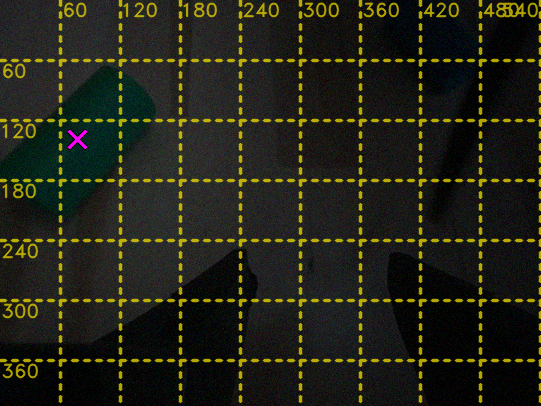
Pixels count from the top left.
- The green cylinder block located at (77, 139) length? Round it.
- 6 cm
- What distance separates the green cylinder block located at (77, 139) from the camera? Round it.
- 14 cm
